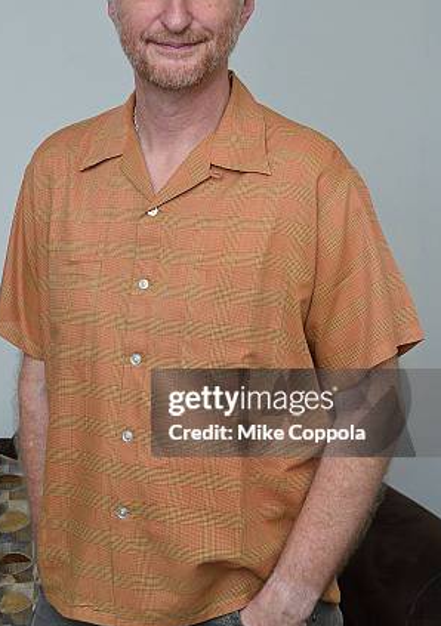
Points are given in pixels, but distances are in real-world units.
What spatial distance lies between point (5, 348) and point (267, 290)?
1545mm

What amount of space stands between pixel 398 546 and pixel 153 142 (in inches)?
50.1

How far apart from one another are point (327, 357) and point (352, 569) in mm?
1179

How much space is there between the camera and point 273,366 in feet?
5.08

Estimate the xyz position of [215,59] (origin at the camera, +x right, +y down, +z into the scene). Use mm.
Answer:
(-7, -329, 1523)

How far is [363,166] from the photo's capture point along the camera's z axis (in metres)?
3.01

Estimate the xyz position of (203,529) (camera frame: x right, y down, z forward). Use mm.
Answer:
(-22, 274, 1514)

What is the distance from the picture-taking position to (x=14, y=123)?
287 cm

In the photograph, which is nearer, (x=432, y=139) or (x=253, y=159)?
(x=253, y=159)

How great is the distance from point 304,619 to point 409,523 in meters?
1.13

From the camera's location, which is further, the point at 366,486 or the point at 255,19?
the point at 255,19

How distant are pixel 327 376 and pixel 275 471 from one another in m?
0.15

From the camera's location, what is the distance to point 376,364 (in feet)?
5.04

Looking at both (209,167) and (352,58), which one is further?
(352,58)

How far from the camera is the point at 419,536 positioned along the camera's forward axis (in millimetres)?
2559

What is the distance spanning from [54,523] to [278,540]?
1.01ft

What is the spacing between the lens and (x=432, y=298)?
3.10 m

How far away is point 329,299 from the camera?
1552 millimetres

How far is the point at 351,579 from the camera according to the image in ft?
8.64

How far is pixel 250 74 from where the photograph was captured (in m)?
2.89

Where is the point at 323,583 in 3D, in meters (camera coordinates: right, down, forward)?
(0.13, 0.35, 1.56)
